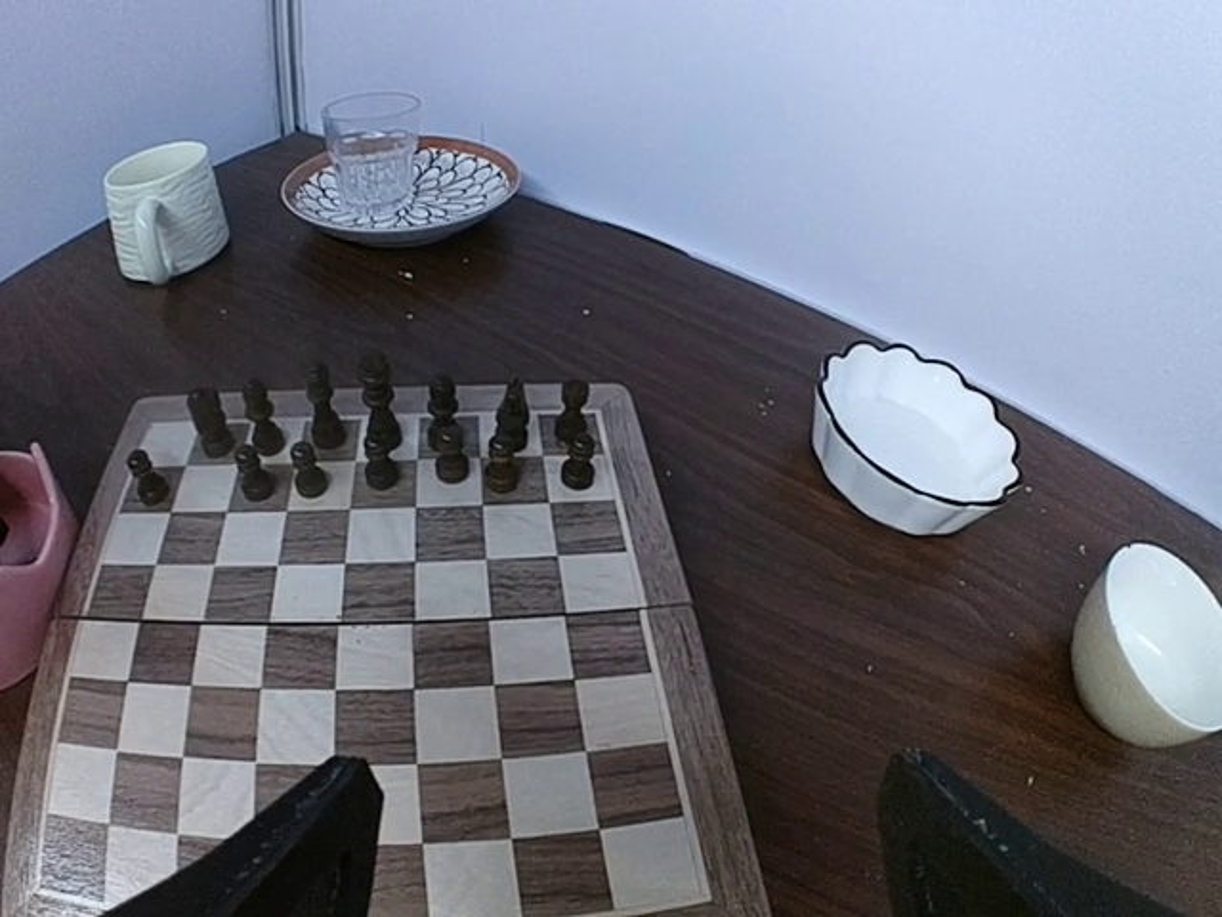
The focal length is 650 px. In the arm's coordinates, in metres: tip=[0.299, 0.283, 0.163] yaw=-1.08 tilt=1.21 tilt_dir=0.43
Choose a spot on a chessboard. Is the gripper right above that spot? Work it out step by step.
Chessboard: at (489, 644)
Going straight down, the gripper lands at: (580, 893)
Offset right in the image: about -0.037 m
Offset up in the image: about 0.094 m
Image right, in the arm's axes = (cos(yaw), sin(yaw)) = (cos(-1.08), sin(-1.08)) = (0.471, -0.882)
Image up, in the arm's axes = (-sin(yaw), cos(yaw)) = (0.882, 0.471)
Move = offset right * image right + offset up * image up = -0.037 * (0.471, -0.882) + 0.094 * (0.882, 0.471) = (0.065, 0.077) m
Goal = tip + move = (0.299, 0.283) + (0.065, 0.077) = (0.364, 0.360) m
Distance to move = sqrt(0.065^2 + 0.077^2) = 0.101 m
Lined up (within 0.02 m)? 0.101 >= 0.02, so no
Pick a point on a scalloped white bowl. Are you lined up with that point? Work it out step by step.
Scalloped white bowl: at (913, 447)
Going straight down, the gripper lands at: (580, 893)
Offset right in the image: about 0.209 m
Offset up in the image: about 0.253 m
Image right, in the arm's axes = (cos(yaw), sin(yaw)) = (cos(-1.08), sin(-1.08)) = (0.471, -0.882)
Image up, in the arm's axes = (-sin(yaw), cos(yaw)) = (0.882, 0.471)
Move = offset right * image right + offset up * image up = 0.209 * (0.471, -0.882) + 0.253 * (0.882, 0.471) = (0.322, -0.065) m
Goal = tip + move = (0.299, 0.283) + (0.322, -0.065) = (0.621, 0.218) m
Distance to move = sqrt(0.322^2 + (-0.065)^2) = 0.328 m
Lined up (within 0.02 m)? 0.328 >= 0.02, so no
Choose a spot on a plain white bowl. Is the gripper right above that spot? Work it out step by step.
Plain white bowl: at (1148, 631)
Going straight down, the gripper lands at: (580, 893)
Offset right in the image: about 0.328 m
Offset up in the image: about 0.099 m
Image right, in the arm's axes = (cos(yaw), sin(yaw)) = (cos(-1.08), sin(-1.08)) = (0.471, -0.882)
Image up, in the arm's axes = (-sin(yaw), cos(yaw)) = (0.882, 0.471)
Move = offset right * image right + offset up * image up = 0.328 * (0.471, -0.882) + 0.099 * (0.882, 0.471) = (0.242, -0.243) m
Goal = tip + move = (0.299, 0.283) + (0.242, -0.243) = (0.541, 0.040) m
Distance to move = sqrt(0.242^2 + (-0.243)^2) = 0.343 m
Lined up (within 0.02 m)? 0.343 >= 0.02, so no
